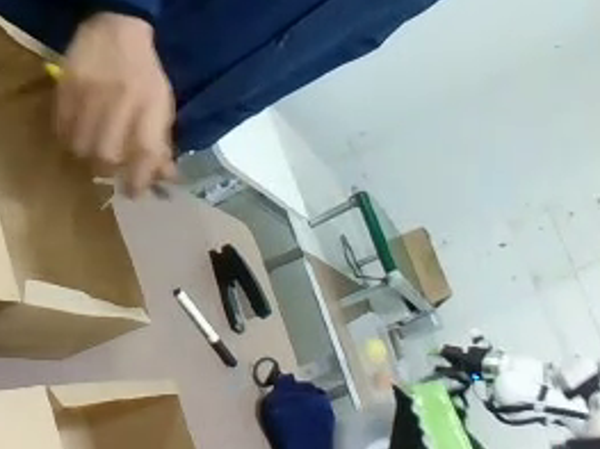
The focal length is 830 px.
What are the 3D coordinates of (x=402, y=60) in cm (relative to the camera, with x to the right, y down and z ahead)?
(45.6, -70.2, 352.8)

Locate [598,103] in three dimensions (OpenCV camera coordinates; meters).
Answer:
(1.371, -0.527, 3.582)

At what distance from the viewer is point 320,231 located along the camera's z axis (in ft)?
7.132

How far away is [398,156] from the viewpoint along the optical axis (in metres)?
3.861

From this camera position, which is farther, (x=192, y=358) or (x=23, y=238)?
(x=192, y=358)

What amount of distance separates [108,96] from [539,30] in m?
3.295

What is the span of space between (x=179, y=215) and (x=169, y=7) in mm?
299

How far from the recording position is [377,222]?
7.874 feet

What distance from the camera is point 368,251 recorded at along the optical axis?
2464mm

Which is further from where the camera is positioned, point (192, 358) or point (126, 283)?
point (192, 358)

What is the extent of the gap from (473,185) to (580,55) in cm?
79.7

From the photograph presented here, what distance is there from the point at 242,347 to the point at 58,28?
0.483 meters

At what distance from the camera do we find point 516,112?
370.6 cm

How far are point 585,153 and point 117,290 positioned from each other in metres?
3.257

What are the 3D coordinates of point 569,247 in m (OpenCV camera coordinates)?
(1.176, 0.105, 3.483)

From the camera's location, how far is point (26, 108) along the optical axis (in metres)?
0.685

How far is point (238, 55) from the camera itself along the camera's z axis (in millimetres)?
886

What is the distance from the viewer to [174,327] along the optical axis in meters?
0.878

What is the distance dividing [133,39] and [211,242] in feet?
1.738

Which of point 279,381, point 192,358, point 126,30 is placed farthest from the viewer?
point 279,381

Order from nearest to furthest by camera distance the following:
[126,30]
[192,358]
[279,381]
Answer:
1. [126,30]
2. [192,358]
3. [279,381]

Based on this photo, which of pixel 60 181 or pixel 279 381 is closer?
pixel 60 181

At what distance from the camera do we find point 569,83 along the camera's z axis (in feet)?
11.985
